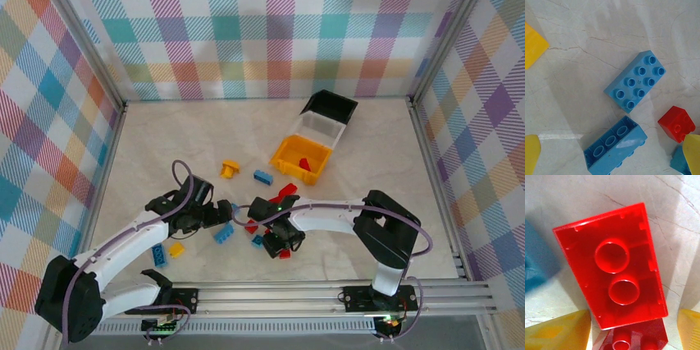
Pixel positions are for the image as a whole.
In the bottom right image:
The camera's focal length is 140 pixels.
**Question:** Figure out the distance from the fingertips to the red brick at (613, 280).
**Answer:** 4.4 centimetres.

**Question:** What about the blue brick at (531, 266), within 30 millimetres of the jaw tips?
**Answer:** No.

